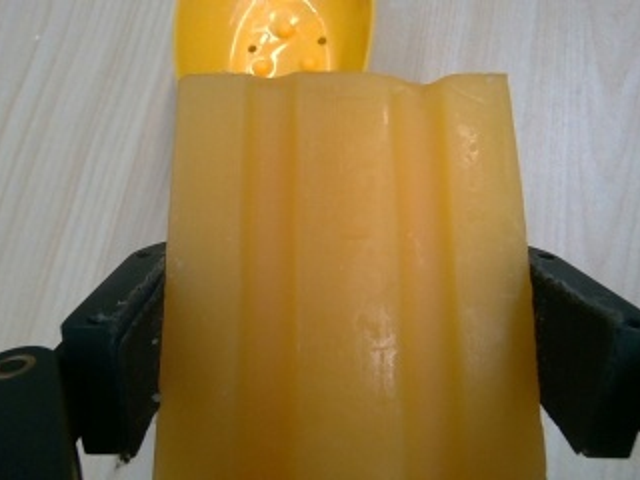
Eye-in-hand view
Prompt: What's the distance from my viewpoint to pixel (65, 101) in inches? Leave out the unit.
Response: 9.0

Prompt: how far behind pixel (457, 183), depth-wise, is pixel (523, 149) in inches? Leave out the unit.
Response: 4.8

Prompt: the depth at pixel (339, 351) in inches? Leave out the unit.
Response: 3.0

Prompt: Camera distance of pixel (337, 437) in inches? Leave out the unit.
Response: 2.9

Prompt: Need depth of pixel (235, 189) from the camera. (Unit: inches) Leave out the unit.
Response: 3.2

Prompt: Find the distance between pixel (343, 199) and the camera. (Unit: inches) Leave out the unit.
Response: 3.1

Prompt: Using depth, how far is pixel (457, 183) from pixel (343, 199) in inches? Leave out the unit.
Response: 0.8

